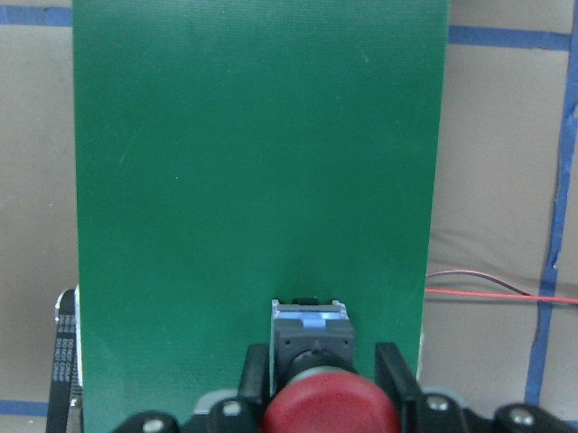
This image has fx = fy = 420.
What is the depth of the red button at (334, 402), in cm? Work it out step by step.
Physical size ≈ 3.6 cm
Opposite edges: (271, 402), (391, 402)
Size in the image = 391 - 271 = 120 px
Depth = focal length · physical size / size in the image = 420 · 3.6 / 120 = 12.6 cm
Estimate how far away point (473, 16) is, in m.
0.234
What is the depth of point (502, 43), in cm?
23.6
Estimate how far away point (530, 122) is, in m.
0.242
